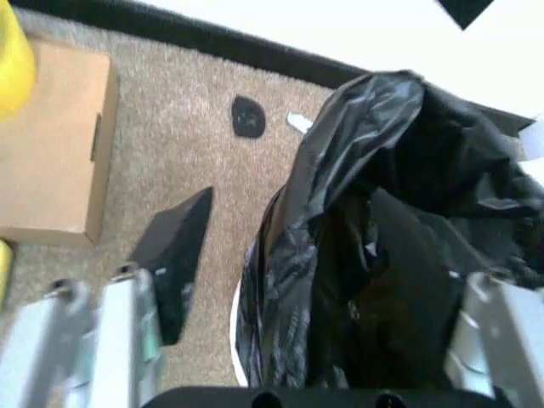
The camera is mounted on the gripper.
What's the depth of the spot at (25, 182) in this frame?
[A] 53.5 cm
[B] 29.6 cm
[B]
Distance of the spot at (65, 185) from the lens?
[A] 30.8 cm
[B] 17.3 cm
[A]
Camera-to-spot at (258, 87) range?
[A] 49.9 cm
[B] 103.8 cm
[A]
